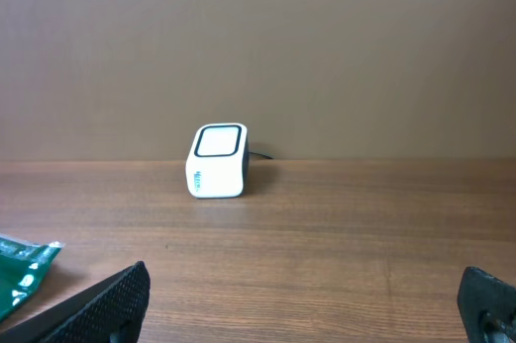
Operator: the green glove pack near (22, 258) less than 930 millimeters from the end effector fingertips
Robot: yes
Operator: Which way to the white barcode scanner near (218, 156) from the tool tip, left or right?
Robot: left
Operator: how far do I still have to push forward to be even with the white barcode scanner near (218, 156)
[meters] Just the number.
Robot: 0.398
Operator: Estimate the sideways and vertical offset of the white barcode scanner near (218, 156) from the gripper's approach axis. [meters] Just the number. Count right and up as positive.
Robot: -0.139, -0.131
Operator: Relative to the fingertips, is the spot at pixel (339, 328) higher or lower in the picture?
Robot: lower
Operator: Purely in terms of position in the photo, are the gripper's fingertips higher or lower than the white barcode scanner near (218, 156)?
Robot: lower
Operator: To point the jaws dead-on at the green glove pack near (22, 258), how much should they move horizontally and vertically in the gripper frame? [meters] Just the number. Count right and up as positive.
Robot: -0.314, -0.171
